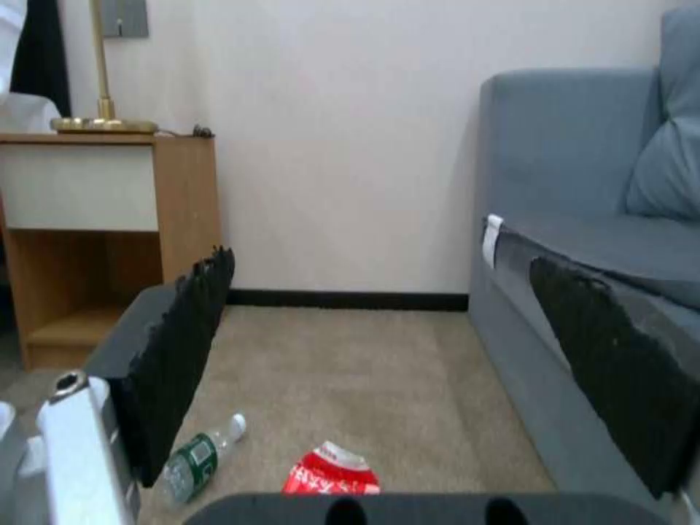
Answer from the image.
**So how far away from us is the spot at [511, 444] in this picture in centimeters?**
The camera is 70.7 cm from the spot at [511, 444].

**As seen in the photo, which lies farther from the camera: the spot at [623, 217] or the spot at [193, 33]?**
I'd go with the spot at [193, 33].

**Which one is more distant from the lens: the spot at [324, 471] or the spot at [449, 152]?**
The spot at [449, 152] is the farther one.

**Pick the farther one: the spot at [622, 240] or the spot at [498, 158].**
The spot at [498, 158], it's more distant.

